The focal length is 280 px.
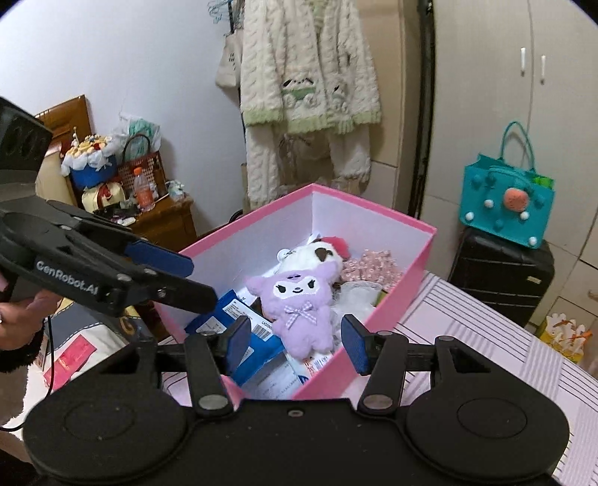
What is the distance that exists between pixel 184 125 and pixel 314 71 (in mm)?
718

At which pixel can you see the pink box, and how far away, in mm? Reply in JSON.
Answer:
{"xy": [406, 278], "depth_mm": 259}

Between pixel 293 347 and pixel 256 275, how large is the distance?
0.532ft

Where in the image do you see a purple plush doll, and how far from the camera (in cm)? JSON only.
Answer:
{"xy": [297, 303], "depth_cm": 27.3}

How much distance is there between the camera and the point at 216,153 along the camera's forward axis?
1343 millimetres

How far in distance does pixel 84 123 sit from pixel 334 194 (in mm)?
1104

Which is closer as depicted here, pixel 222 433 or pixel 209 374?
pixel 222 433

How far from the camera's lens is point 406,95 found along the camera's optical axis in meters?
0.91

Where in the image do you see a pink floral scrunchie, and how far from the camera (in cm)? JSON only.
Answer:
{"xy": [373, 263], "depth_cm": 32.3}

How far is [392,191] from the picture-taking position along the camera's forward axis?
1.18m

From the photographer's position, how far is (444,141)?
0.80 meters

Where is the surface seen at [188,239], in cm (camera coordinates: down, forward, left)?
(-7.6, 106.6, 43.1)

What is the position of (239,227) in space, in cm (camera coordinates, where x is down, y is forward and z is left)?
(-3.8, 33.5, 6.8)

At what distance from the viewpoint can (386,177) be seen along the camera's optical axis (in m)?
1.16

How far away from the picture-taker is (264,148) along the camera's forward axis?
2.900ft

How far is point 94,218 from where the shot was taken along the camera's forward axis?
17.9 centimetres

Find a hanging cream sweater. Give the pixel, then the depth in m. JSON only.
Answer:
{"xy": [306, 74], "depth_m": 0.745}

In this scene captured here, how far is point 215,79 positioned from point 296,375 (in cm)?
138.0

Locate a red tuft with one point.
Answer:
(338, 246)

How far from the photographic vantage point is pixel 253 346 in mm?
271

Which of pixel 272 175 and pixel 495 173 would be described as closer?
pixel 495 173

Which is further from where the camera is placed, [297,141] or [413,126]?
[297,141]
